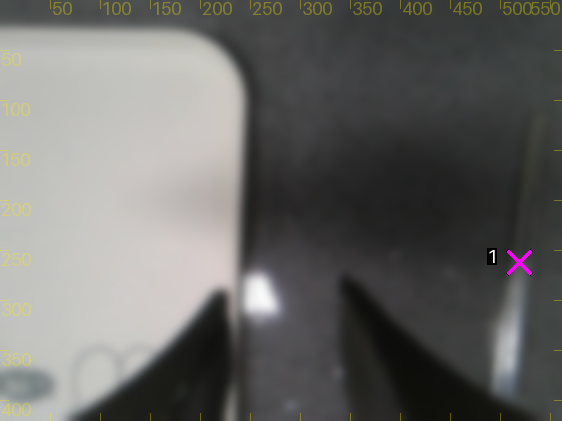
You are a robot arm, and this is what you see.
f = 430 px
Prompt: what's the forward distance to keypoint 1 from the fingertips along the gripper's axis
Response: 10 cm.

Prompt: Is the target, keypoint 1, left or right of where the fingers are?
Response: Right.

